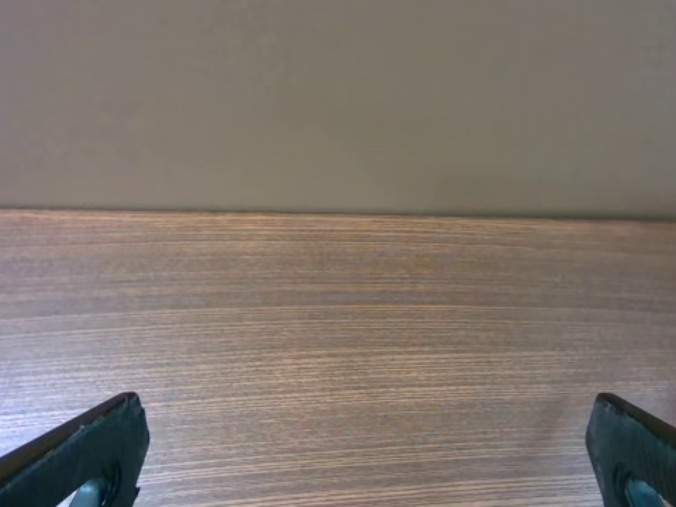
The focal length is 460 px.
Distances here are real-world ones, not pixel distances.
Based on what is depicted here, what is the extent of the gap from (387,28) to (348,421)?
0.26 metres

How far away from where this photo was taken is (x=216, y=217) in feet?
1.38

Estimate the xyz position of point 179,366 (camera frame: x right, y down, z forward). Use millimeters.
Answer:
(-115, 82, 340)

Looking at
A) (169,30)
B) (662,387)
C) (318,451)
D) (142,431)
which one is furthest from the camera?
(662,387)

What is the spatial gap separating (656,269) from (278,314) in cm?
35.5

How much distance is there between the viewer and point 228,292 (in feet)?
1.24

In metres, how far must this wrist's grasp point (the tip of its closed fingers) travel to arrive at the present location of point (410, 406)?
0.25

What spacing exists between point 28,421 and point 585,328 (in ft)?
1.38

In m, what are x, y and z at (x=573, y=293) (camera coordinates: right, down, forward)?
(0.210, 0.036, 0.391)

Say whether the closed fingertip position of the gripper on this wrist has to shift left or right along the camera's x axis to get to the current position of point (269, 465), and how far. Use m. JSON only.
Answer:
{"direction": "left", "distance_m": 0.051}

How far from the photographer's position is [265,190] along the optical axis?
0.40 m

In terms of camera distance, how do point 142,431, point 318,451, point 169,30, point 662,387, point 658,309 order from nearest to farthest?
point 142,431 < point 169,30 < point 318,451 < point 662,387 < point 658,309

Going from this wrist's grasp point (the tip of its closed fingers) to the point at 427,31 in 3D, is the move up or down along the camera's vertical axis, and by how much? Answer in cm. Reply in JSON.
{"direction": "up", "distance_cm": 16.9}

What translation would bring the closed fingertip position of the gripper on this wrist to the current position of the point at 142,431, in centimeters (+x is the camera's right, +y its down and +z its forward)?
(-4.6, 0.3, 0.2)

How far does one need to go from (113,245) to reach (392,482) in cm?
29.3

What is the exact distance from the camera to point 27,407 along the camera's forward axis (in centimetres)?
31.9

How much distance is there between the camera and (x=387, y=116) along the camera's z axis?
1.087 ft

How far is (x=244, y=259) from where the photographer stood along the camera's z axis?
39.6 centimetres

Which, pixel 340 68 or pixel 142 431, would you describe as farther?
pixel 340 68

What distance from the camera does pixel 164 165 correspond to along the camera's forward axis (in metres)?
0.38

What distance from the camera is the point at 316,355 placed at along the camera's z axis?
0.35 meters

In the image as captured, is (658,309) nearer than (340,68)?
No

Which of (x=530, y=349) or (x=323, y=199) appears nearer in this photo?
(x=530, y=349)

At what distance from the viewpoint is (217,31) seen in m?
0.28

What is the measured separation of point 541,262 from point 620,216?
115 mm

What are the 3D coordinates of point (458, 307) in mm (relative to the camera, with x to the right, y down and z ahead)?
(102, 46, 379)

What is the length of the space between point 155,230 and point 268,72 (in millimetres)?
185
